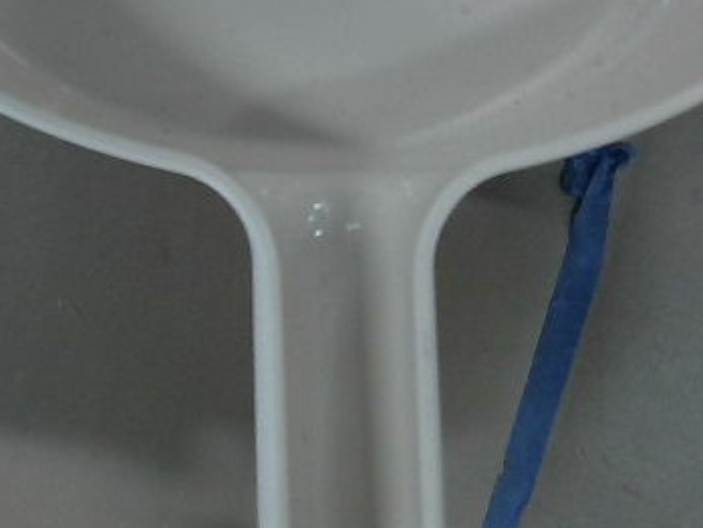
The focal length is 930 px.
Less than 11 cm from the camera: is that where point (75, 220) is?
A) Yes B) No
=> B
How far does point (5, 373) sit from point (675, 349)?
A) 9.4 cm B) 17.3 cm
=> B
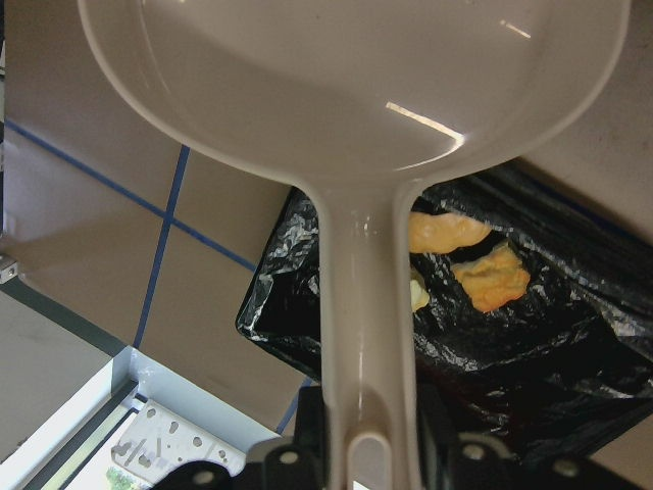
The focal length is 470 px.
Less than 20 cm from the camera: is that where point (341, 283) is?
A) No B) Yes
=> B
How far does point (570, 224) sit from point (341, 283)?
A) 31.0 cm B) 12.6 cm C) 19.8 cm
=> A
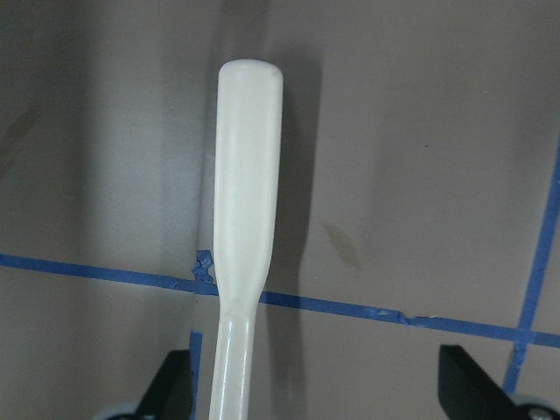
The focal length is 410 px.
Less than 59 cm from the camera: is that where point (387, 377) is?
A) No B) Yes
=> B
How far does point (35, 357) sit from point (149, 238)?
A) 14.0 cm B) 6.4 cm
=> A
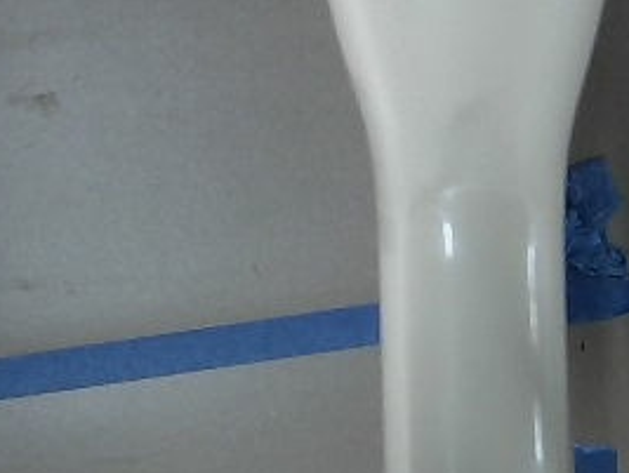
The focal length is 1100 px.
Less than 7.6 cm from the camera: is that where point (545, 309) is?
A) Yes B) No
=> B
How far does point (507, 130) sit from point (561, 314)?
A) 0.5 cm B) 0.9 cm C) 2.5 cm D) 1.5 cm
=> C
